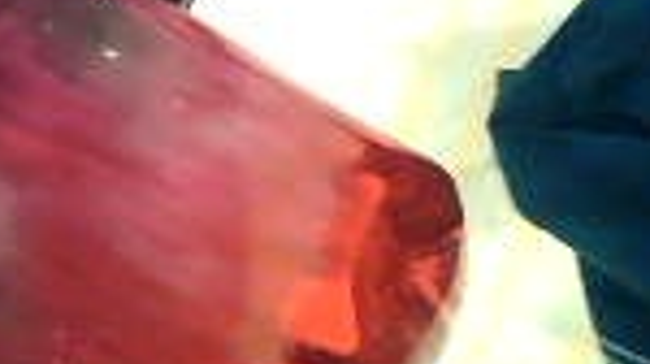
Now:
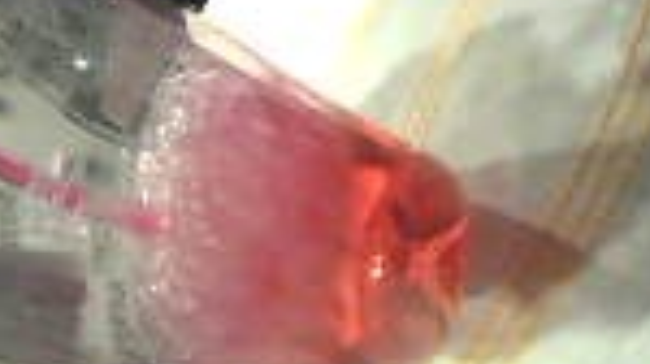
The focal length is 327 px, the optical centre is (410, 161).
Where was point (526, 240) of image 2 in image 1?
[435, 226]
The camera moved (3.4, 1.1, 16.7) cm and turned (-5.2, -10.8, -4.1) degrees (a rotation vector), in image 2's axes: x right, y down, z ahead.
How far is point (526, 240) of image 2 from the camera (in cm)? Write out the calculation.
Same point in image 1: (435, 226)
Lens distortion: small
Without the rotation = (435, 226) rotated by (5.2, 10.8, 4.1) degrees = (494, 201)
Parallax in y = 201 − 240 = -39 px
Pixels from centre = 201 − 161 = 40 px
Depth = (focal length × move down − pixels from centre × move ahead) / parallax = (327 × 1.1 − 40 × 16.7) / (-39) = (359.7 − 668) / (-39) = -308.3 / (-39) = 7.9 cm
